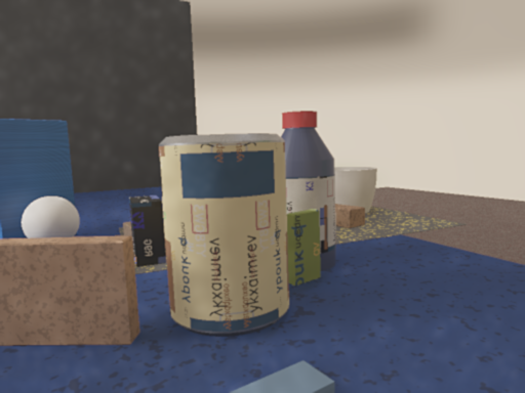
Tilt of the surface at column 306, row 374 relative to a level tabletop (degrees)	0°
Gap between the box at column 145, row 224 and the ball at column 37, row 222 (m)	0.092 m
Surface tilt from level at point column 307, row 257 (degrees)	90°
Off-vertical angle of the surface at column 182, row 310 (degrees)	0°
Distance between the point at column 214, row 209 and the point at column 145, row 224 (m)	0.164 m
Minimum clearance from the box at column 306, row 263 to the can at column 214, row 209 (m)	0.022 m
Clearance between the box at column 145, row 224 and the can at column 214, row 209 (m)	0.091 m
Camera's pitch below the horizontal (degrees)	7°
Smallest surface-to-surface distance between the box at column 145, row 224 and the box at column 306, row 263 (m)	0.124 m
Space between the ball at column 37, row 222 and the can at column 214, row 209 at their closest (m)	0.223 m
